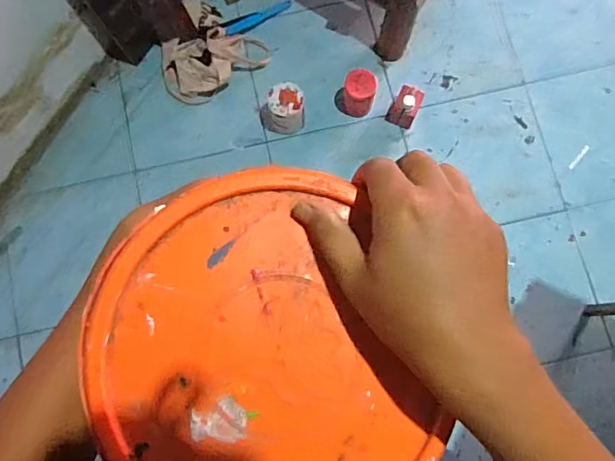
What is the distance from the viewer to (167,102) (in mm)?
1554

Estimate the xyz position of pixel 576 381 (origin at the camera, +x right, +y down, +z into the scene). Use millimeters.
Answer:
(705, 397, 1333)

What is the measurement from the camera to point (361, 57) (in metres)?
1.553

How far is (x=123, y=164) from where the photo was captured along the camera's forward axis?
5.098ft

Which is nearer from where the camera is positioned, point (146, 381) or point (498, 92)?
point (146, 381)

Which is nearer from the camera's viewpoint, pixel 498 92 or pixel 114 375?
pixel 114 375

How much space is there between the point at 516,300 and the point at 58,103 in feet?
4.650

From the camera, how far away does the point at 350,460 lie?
0.287 meters

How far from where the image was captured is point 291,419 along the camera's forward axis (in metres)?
0.290

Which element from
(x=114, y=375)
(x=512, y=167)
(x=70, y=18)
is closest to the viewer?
(x=114, y=375)

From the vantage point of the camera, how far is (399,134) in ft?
4.958

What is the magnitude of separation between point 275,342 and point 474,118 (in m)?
1.393

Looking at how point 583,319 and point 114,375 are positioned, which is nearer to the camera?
point 114,375

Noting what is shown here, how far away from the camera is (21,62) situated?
50.78 inches

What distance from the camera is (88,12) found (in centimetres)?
135.2

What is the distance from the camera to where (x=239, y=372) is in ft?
0.949

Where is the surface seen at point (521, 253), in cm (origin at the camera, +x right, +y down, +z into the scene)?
(59.0, 6.4, 140.3)

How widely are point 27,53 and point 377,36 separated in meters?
0.985

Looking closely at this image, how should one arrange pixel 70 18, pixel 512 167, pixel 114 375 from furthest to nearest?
1. pixel 512 167
2. pixel 70 18
3. pixel 114 375

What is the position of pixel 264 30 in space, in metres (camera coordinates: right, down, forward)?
(-0.130, -0.602, 1.525)

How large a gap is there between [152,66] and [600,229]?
1421mm

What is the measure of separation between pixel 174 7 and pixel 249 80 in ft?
0.951

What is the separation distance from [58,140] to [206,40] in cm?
54.7
